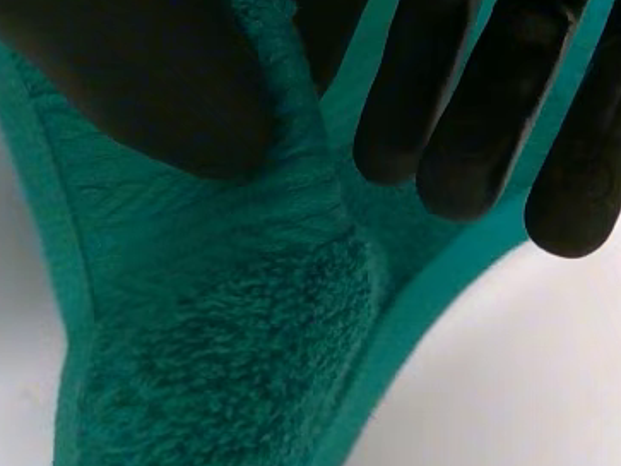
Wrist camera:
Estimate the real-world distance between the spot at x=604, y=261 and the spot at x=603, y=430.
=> Approximately 0.064 m.
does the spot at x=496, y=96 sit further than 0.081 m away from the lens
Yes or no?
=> Yes.
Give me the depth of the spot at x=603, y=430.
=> Approximately 0.245 m.
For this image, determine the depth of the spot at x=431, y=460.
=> Approximately 0.225 m.
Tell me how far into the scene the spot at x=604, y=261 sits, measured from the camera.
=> Approximately 0.245 m.
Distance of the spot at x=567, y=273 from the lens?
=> Approximately 0.239 m.
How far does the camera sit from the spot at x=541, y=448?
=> Approximately 0.237 m.
